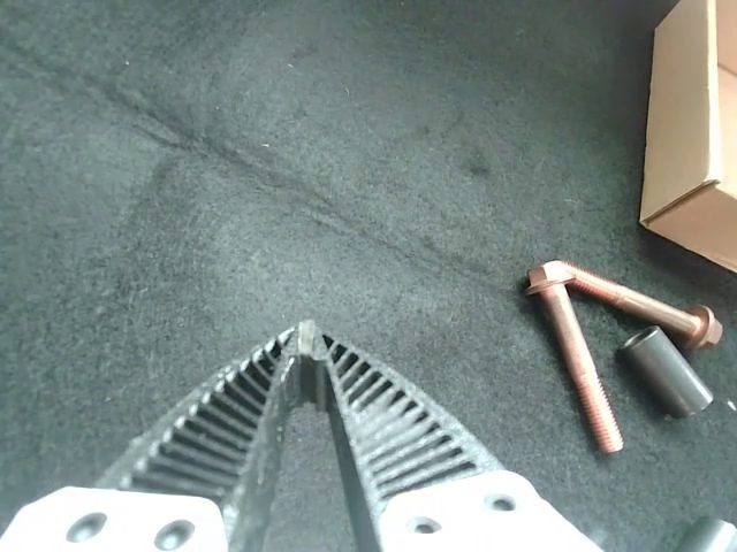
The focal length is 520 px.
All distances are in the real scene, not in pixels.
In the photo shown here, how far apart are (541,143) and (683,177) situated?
61mm

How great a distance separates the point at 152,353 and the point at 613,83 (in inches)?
10.43

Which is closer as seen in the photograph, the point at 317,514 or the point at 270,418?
the point at 270,418

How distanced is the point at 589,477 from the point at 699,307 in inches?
3.52

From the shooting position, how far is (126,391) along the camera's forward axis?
15.2cm

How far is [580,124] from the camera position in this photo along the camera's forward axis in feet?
0.851

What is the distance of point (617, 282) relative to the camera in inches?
8.92

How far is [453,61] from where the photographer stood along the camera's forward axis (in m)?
0.249

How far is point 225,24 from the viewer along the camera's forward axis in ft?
0.707

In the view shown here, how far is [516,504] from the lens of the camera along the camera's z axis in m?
0.075

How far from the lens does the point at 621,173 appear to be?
0.837 ft

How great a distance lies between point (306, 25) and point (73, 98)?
0.101m

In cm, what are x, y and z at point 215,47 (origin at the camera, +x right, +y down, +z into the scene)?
(-5.7, -8.8, 21.0)

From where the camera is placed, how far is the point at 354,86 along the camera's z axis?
22.4cm

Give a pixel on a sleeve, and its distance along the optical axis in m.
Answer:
(667, 370), 0.194 m

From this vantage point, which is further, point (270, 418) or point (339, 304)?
point (339, 304)

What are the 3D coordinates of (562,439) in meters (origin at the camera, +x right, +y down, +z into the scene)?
(0.074, 0.062, 0.190)
